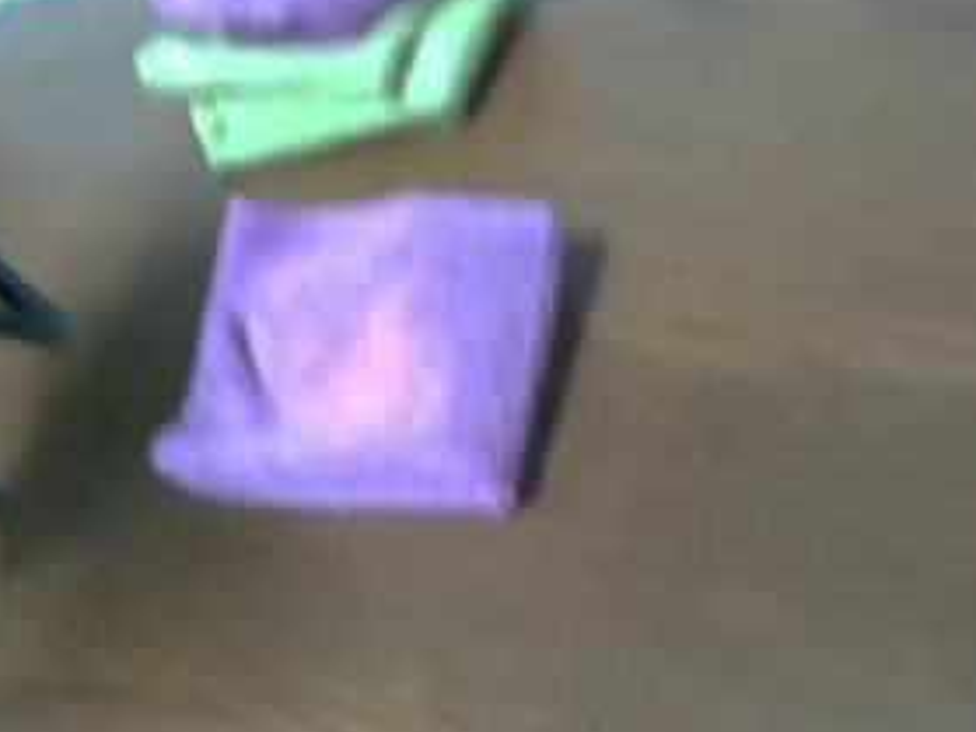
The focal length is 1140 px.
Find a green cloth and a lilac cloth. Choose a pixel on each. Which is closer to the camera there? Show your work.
Green cloth: at (295, 103), depth ≈ 58.5 cm
Lilac cloth: at (379, 306), depth ≈ 43.2 cm
Comparison: 43.2 < 58.5
Closer to the camera: lilac cloth
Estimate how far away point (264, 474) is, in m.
0.425
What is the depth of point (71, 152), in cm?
72.9
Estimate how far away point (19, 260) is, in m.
0.661
